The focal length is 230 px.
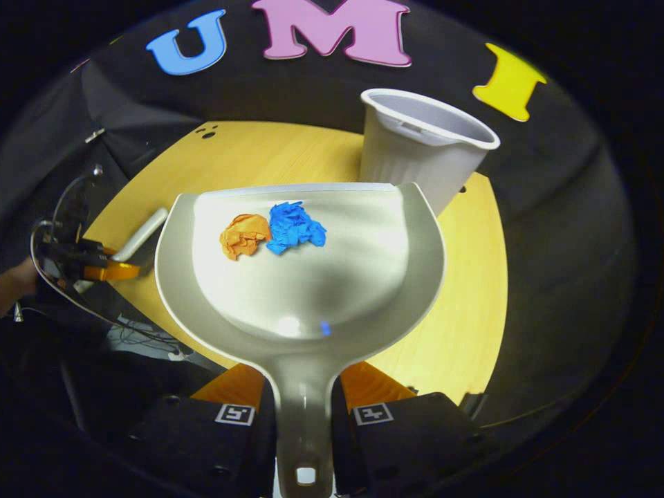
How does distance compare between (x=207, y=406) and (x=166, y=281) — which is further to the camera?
(x=166, y=281)

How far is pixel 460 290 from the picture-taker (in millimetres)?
318

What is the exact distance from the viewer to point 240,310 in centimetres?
14.1

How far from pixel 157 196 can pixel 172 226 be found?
1.345 ft

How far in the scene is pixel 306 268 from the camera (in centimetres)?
16.2

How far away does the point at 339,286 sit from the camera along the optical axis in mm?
157

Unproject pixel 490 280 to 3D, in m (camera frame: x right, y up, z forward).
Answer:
(0.298, -0.062, 0.331)

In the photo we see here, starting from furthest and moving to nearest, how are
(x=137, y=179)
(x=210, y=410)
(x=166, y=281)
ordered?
(x=137, y=179) > (x=166, y=281) > (x=210, y=410)

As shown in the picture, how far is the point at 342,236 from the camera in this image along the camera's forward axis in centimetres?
17.3

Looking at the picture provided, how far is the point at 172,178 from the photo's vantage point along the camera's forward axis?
43.4 cm

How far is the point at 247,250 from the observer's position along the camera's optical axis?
16.2 centimetres

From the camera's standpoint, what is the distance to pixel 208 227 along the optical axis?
6.47 inches

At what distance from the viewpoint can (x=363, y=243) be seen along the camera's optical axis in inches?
6.72

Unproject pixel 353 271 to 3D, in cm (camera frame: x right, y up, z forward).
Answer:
(1.6, -1.9, 16.2)

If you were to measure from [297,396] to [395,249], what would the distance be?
133 millimetres

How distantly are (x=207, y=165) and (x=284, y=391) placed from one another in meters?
0.565

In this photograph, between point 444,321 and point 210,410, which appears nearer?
point 210,410

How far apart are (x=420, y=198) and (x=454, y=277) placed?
0.780 feet

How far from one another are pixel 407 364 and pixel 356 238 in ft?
0.731

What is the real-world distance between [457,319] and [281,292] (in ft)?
0.946

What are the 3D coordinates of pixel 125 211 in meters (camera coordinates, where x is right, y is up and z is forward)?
(-0.517, 0.117, 0.369)

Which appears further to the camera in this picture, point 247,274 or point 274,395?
point 247,274

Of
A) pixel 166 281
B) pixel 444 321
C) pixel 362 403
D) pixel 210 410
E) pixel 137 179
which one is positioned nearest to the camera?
pixel 210 410
